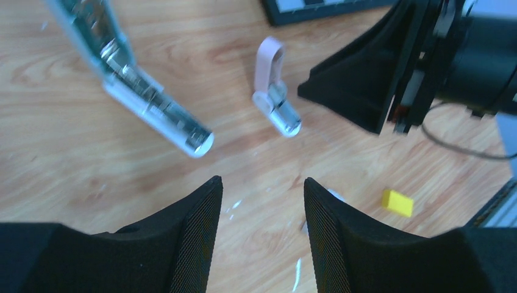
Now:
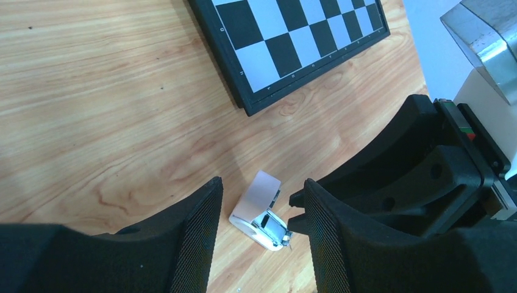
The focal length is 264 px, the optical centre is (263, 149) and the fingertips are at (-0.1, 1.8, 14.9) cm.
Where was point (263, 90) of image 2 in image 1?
[288, 13]
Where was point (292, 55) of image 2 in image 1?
out of view
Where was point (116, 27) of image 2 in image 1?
out of view
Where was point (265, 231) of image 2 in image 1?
[279, 112]
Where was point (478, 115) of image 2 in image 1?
out of view
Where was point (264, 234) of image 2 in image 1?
[279, 114]
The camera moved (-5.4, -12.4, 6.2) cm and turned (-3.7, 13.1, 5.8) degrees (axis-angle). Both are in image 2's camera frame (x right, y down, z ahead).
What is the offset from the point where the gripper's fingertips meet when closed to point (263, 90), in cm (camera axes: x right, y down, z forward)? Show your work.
Same point in image 1: (288, 13)
Lens distortion: small
Without the rotation = (288, 13) rotated by (3.7, -13.1, -5.8) degrees = (212, -10)
Shift in y = -10 - 90 = -100 px
Pixels from centre = -10 - 149 = -159 px
Depth = (focal length · move down - pixels from centre · move ahead) / shift = (264 · (-12.4) - (-159) · 6.2) / (-100) = (-3273.6 - (-985.8)) / (-100) = -2287.8 / (-100) = 22.9 cm
Right of the camera = (x - centre x) · depth / focal length = (263 - 263) · 22.9 / 264 = 0.0 cm
Down from the camera = (y - centre y) · depth / focal length = (90 - 149) · 22.9 / 264 = -5.1 cm
Offset = (right, down, depth) - fingertips = (0.0, -5.1, 22.9) - (-0.1, 1.8, 14.9) = (0.1, -6.9, 8.0) cm
Would the fingertips close on that exact spot? no
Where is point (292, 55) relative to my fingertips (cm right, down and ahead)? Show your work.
Same point in image 1: out of view, so can't triangulate
Depth ≈ 25.0 cm
Right of the camera = (x - centre x) · depth / focal length = (292 - 263) · 25.0 / 264 = 2.7 cm
Down from the camera = (y - centre y) · depth / focal length = (55 - 149) · 25.0 / 264 = -8.9 cm
Offset = (right, down, depth) - fingertips = (2.7, -8.9, 25.0) - (-0.1, 1.8, 14.9) = (2.8, -10.7, 10.1) cm
Would the fingertips close on that exact spot? no
